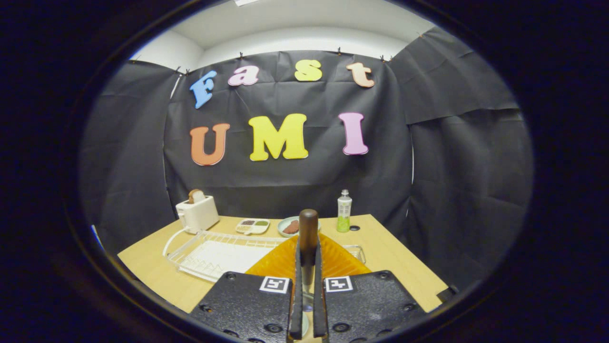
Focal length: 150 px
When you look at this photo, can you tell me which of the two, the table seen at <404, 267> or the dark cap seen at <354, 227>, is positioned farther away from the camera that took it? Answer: dark cap
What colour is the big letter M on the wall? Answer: The letter M is yellow.
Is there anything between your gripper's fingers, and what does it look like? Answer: A brown, rounded, handle-like object appears to be held upright between the fingers.
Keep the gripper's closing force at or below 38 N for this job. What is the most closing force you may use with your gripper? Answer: 38 N
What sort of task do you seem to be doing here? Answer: Handling items on a table
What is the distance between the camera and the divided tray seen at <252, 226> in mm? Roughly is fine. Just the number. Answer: 686
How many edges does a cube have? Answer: A cube has 12 edges.
